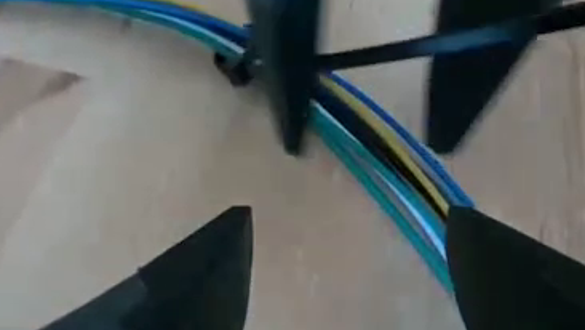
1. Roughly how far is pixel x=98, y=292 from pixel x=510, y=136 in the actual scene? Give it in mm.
approximately 134 millimetres
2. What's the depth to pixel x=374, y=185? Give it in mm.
approximately 155 millimetres
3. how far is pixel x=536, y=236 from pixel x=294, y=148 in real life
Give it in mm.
approximately 81 millimetres
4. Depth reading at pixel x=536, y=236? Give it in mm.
approximately 152 millimetres
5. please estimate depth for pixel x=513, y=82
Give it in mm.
approximately 183 millimetres
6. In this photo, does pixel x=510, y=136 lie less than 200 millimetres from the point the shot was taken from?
yes
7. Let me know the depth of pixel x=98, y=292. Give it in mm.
approximately 133 millimetres
